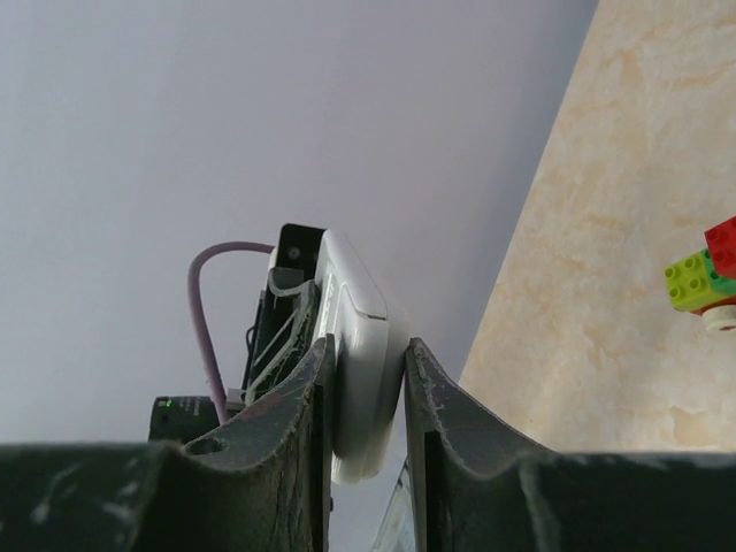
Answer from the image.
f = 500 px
the surface at (x=611, y=327) depth estimate = 457 mm.
shallower of the surface at (x=499, y=90) and the surface at (x=16, y=27) = The surface at (x=16, y=27).
camera depth of the surface at (x=720, y=276) = 314 mm.
direct distance the surface at (x=334, y=384)–the surface at (x=510, y=163) = 602 mm.
the surface at (x=28, y=391) farther than the surface at (x=334, y=384) by = 474 mm.
the surface at (x=510, y=163) range from camera = 672 mm.
